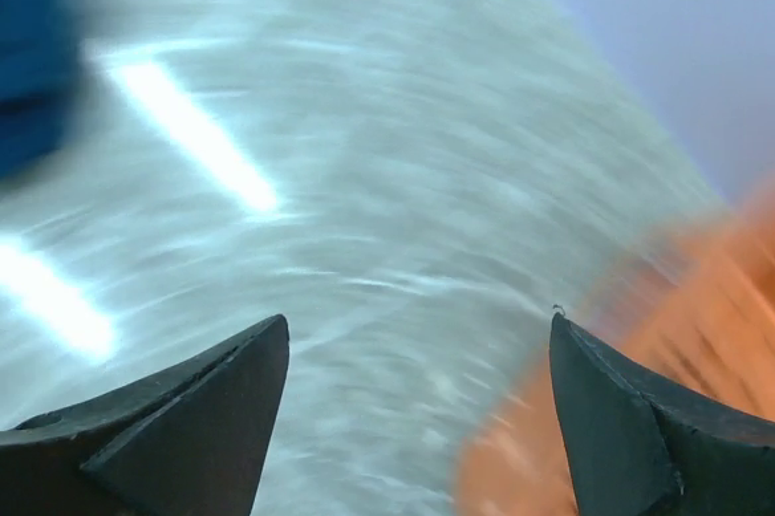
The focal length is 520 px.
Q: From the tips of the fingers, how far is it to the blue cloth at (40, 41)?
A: 39.8 cm.
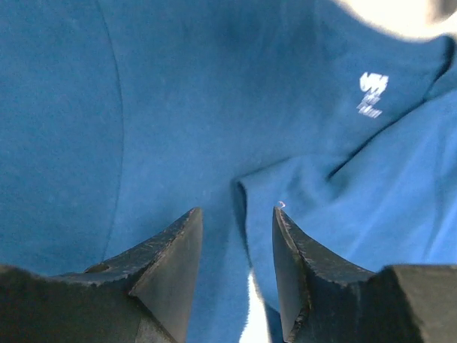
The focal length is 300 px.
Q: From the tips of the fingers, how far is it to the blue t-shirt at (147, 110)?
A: 8.3 cm.
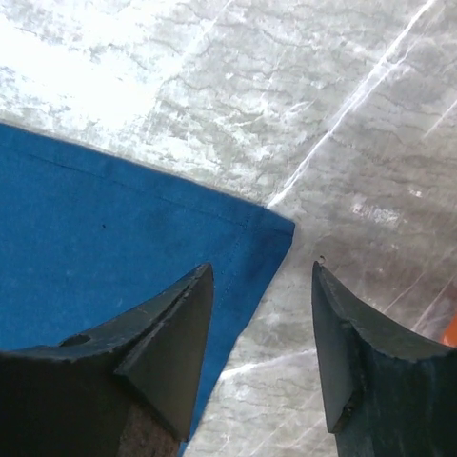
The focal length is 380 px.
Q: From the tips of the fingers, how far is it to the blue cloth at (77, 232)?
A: 9.8 cm.
